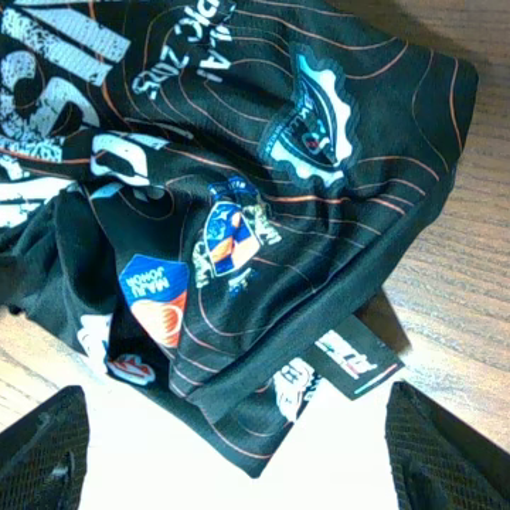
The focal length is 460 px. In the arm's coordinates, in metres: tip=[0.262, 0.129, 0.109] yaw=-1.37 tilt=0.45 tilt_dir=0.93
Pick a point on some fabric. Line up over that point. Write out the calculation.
Fabric: pixel (201, 146)
Where the gripper would land: (300, 328)
Offset right in the image ~ -0.045 m
Offset up in the image ~ 0.069 m
Image right, in the arm's axes = (cos(yaw), sin(yaw)) = (cos(-1.37), sin(-1.37)) = (0.199, -0.980)
Image up, in the arm's axes = (-sin(yaw), cos(yaw)) = (0.980, 0.199)
Move = offset right * image right + offset up * image up = -0.045 * (0.199, -0.980) + 0.069 * (0.980, 0.199) = (0.059, 0.058) m
New position = tip + move = (0.262, 0.129) + (0.059, 0.058) = (0.321, 0.187) m
Distance to move = sqrt(0.059**2 + 0.058**2) = 0.083 m
Lined up already (within 0.02 m)? 0.083 >= 0.02, so no
